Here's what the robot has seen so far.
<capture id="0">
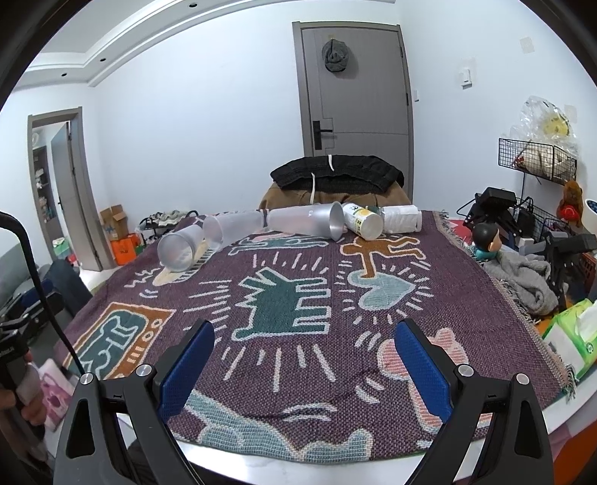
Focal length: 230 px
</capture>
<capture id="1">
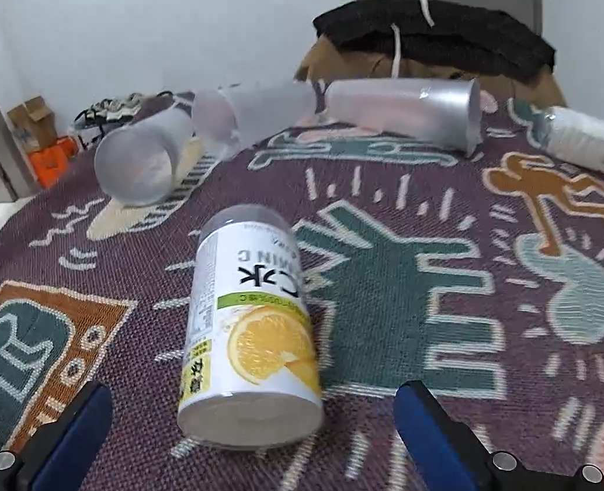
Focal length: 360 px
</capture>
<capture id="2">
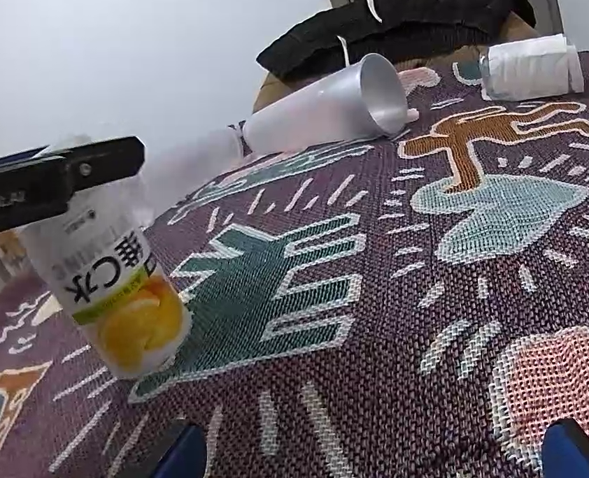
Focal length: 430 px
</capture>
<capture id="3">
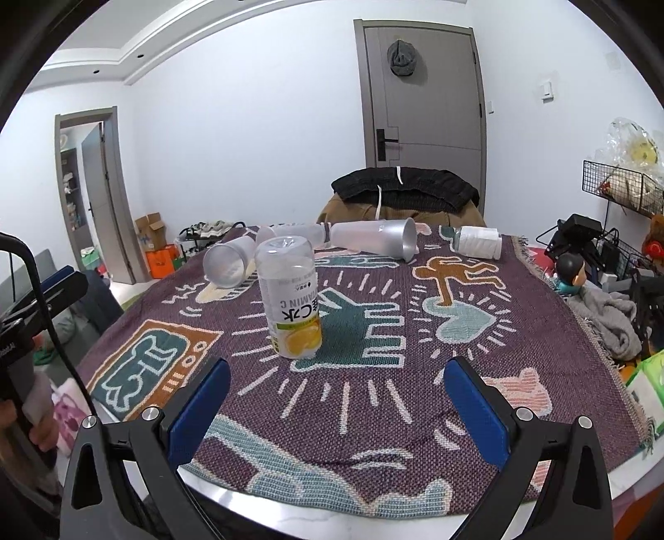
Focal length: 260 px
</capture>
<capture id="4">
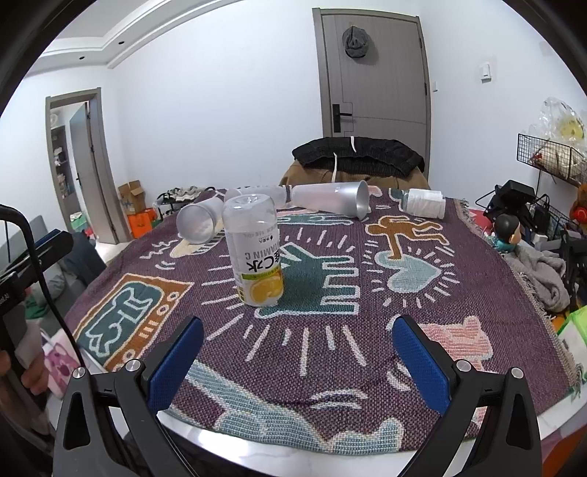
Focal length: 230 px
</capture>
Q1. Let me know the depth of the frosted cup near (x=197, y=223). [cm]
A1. 43 centimeters.

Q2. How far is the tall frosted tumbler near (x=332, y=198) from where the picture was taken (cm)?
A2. 49 centimeters.

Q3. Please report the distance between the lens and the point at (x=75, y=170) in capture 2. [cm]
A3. 16 centimeters.

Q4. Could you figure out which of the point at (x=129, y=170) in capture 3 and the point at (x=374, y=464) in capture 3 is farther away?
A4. The point at (x=129, y=170) in capture 3.

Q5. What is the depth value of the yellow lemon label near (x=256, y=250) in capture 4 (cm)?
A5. 24 centimeters.

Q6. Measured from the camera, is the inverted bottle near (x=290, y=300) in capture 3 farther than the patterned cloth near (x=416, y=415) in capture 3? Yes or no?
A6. Yes.

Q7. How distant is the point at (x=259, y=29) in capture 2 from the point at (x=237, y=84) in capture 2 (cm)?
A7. 26 centimeters.

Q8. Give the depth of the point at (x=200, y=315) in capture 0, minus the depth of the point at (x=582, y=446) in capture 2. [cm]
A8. 25 centimeters.

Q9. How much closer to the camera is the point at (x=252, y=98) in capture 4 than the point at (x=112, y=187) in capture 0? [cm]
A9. 48 centimeters.

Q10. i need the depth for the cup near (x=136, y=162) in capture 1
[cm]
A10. 32 centimeters.

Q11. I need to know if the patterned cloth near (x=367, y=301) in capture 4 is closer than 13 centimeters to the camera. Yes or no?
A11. No.

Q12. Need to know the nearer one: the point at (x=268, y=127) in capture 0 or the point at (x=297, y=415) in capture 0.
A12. The point at (x=297, y=415) in capture 0.

